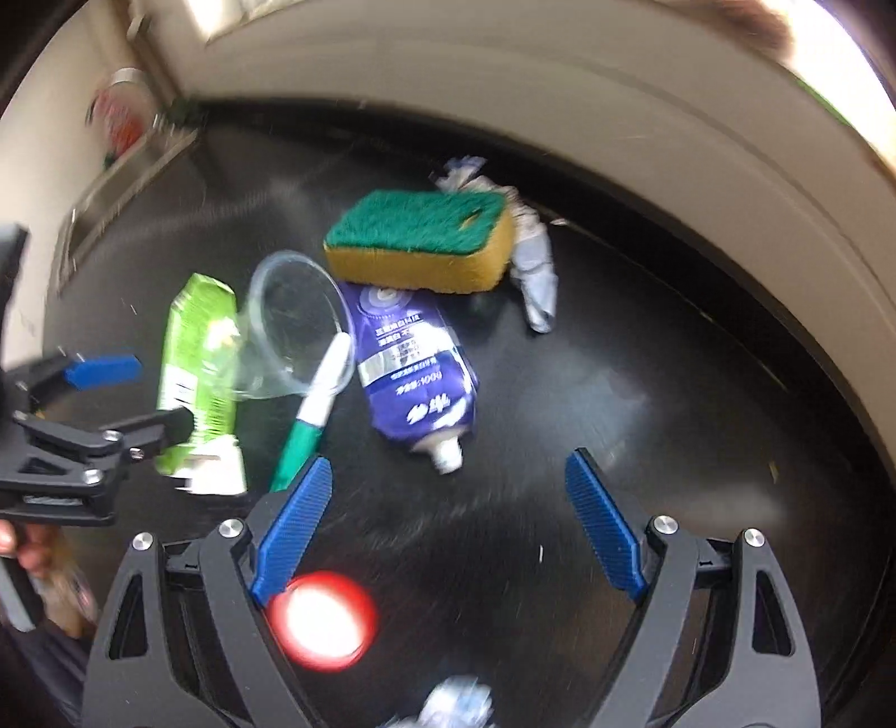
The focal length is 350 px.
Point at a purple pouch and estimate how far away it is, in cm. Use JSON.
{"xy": [411, 369], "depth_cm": 15.8}
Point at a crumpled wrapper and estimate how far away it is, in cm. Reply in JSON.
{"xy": [532, 262], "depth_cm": 18.1}
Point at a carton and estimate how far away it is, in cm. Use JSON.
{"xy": [199, 358], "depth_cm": 15.3}
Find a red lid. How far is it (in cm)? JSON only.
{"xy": [322, 619], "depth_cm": 12.5}
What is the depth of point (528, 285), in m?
0.180
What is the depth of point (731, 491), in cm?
14.2
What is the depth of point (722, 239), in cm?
15.1
